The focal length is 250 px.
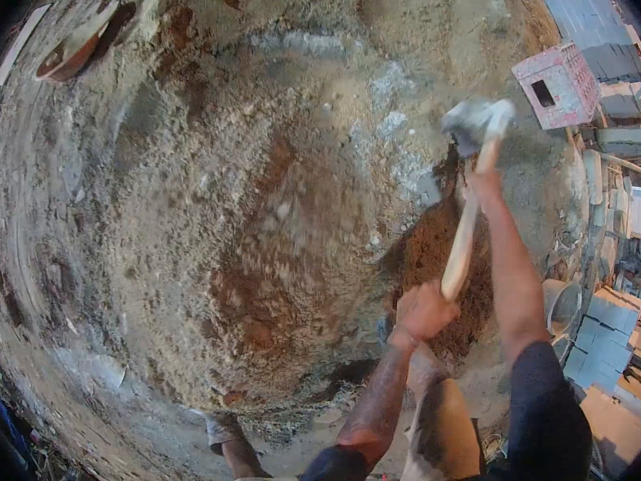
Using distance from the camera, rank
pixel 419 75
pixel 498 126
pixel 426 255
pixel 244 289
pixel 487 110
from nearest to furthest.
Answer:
pixel 244 289
pixel 498 126
pixel 487 110
pixel 419 75
pixel 426 255

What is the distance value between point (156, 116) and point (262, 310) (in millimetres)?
630

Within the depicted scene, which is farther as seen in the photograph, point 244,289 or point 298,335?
point 298,335

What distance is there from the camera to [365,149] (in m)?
0.694

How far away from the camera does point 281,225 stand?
49.4 cm

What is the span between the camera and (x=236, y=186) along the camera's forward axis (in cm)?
47.8

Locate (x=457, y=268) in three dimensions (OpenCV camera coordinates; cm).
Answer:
(22.2, 4.7, 35.6)

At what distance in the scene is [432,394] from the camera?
365mm

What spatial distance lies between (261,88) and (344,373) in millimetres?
1002

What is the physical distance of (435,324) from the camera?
1.035 ft

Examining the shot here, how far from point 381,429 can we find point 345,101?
2.692 feet

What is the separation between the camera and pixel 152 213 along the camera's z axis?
0.476 meters

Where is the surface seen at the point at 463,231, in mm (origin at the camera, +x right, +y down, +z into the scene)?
(255, -15, 388)

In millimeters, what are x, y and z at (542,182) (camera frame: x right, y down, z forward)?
(1001, -262, 753)

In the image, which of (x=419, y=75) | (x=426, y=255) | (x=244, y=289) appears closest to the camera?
(x=244, y=289)

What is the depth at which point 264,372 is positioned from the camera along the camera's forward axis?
38.1 centimetres

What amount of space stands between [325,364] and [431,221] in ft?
1.899

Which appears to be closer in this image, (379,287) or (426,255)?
(379,287)

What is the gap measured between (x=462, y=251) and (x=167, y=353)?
592mm

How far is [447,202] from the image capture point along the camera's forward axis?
2.597 ft

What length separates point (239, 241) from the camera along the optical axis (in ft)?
1.426

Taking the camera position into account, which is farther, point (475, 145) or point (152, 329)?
point (475, 145)

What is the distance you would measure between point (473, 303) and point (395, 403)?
2.778 feet
